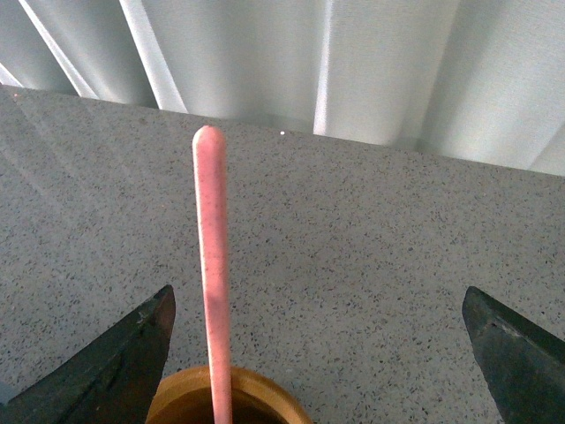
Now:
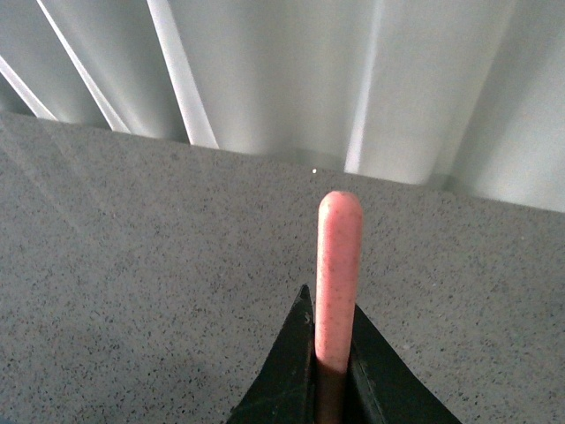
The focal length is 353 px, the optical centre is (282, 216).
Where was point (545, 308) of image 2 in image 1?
[501, 258]
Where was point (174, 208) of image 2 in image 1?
[140, 170]
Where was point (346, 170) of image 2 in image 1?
[314, 131]
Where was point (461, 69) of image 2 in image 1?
[419, 17]
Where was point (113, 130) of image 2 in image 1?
[80, 96]
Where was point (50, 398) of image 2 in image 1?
[8, 351]
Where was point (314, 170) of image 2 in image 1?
[282, 132]
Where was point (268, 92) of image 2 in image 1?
[233, 50]
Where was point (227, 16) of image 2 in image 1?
out of view
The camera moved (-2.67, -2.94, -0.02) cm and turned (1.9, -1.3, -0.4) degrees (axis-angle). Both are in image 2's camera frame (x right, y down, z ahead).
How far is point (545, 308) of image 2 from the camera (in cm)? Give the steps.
Same point in image 1: (501, 258)
Lens distortion: small
Corrected for the turn = (501, 258) rotated by (-1.9, 1.3, 0.4) degrees = (513, 272)
Parallax in y = 272 - 308 = -36 px
Pixels from centre = 272 - 216 = 56 px
Depth = (focal length * move down - pixels from centre * move ahead) / parallax = (353 * (-2.94) - 56 * (-0.02)) / (-36) = (-1037.82 - (-1.12)) / (-36) = -1036.7 / (-36) = 28.8 cm
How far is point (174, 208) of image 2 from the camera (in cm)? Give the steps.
Same point in image 1: (140, 170)
Lens distortion: small
Corrected for the turn = (140, 170) rotated by (-1.9, 1.3, 0.4) degrees = (150, 181)
Parallax in y = 181 - 208 = -27 px
Pixels from centre = 181 - 216 = -35 px
Depth = (focal length * move down - pixels from centre * move ahead) / parallax = (353 * (-2.94) - (-35) * (-0.02)) / (-27) = (-1037.82 - 0.7) / (-27) = -1038.52 / (-27) = 38.5 cm
